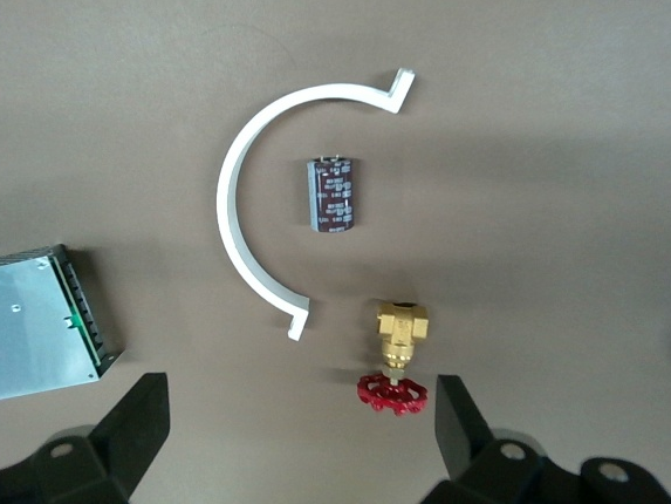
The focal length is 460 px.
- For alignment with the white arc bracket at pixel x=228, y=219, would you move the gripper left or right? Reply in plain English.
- The white arc bracket at pixel x=228, y=219 lies to the gripper's left.
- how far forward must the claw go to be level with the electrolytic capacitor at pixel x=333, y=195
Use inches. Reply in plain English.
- The remaining forward travel before the fingers are even with the electrolytic capacitor at pixel x=333, y=195 is 5.3 in.
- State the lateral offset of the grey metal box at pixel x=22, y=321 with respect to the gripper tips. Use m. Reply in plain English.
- To line the gripper up with the grey metal box at pixel x=22, y=321, it needs to move 0.204 m left.
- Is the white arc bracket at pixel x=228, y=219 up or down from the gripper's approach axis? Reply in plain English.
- For pointing at the white arc bracket at pixel x=228, y=219, the required vertical shift in the end effector's frame is up.
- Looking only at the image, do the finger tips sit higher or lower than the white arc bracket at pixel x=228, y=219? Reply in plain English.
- The finger tips are lower in the image.
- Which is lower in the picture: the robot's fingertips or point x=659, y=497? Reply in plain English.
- Point x=659, y=497 is lower in the picture.
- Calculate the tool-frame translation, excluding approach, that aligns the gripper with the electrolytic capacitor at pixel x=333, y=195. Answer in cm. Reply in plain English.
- Aligning the claw with the electrolytic capacitor at pixel x=333, y=195 in the gripper's frame takes 1.2 cm right and 7.2 cm up.
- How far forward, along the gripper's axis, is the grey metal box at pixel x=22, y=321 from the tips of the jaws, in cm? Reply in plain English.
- Projected onto the approach axis, the distance from the fingertips to the grey metal box at pixel x=22, y=321 comes to 14.7 cm.
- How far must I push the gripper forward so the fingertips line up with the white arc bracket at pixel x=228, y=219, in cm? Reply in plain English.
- Ignoring sideways offset, the white arc bracket at pixel x=228, y=219 is ahead of the fingertips along the approach axis by 14.7 cm.
